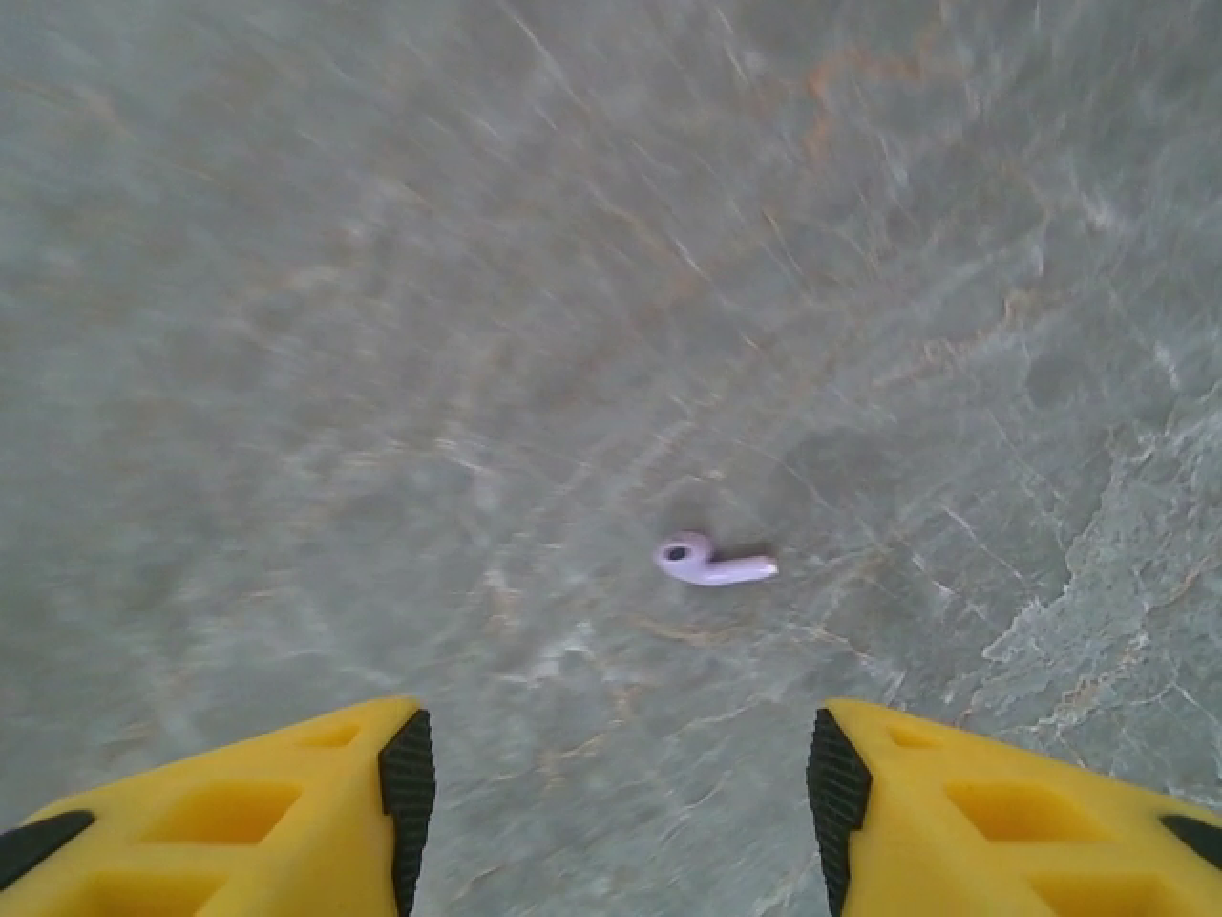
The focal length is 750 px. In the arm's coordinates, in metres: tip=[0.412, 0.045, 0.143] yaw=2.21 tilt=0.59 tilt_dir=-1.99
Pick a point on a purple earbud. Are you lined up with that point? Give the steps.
Purple earbud: at (684, 554)
Spot straight below the gripper: (755, 598)
Error right in the image ~ -0.020 m
Error up in the image ~ 0.012 m
Image right, in the arm's axes = (cos(yaw), sin(yaw)) = (cos(2.21), sin(2.21)) = (-0.597, 0.803)
Image up, in the arm's axes = (-sin(yaw), cos(yaw)) = (-0.803, -0.597)
Move = error right * image right + error up * image up = -0.020 * (-0.597, 0.803) + 0.012 * (-0.803, -0.597) = (0.002, -0.023) m
Goal = tip + move = (0.412, 0.045) + (0.002, -0.023) = (0.414, 0.022) m
Distance to move = sqrt(0.002**2 + (-0.023)**2) = 0.023 m
Lined up (within 0.02 m)? 0.023 >= 0.02, so no
